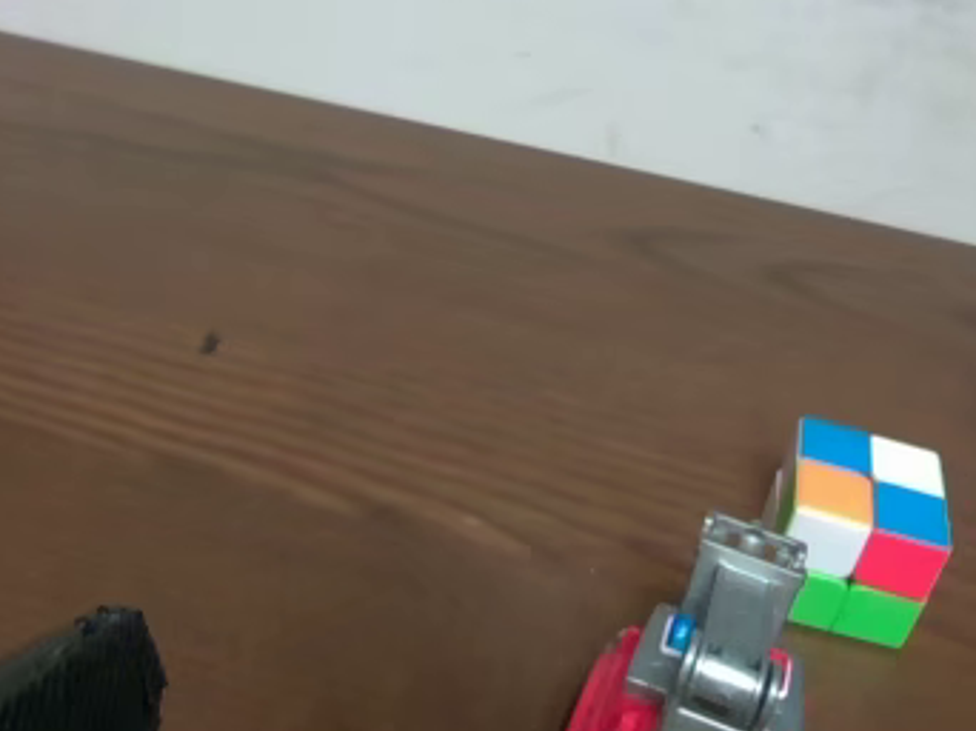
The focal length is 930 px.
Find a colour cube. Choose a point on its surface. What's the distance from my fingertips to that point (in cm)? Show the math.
Where the fingertips would meet: pixel (573, 658), depth ≈ 9.5 cm
Colour cube: pixel (857, 486), depth ≈ 29.7 cm
Ahead = object depth - fingertip depth = 29.7 - 9.5 = 20.2 cm
Right of the fingertips ≈ 8.9 cm
Down from the fingertips ≈ 1.6 cm
Total distance = sqrt(ahead^2 + right^2 + down^2) = sqrt(20.2^2 + 8.9^2 + 1.6^2) = 22.1 cm
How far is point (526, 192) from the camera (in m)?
0.556
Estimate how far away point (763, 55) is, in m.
0.562
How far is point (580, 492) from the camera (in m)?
0.349
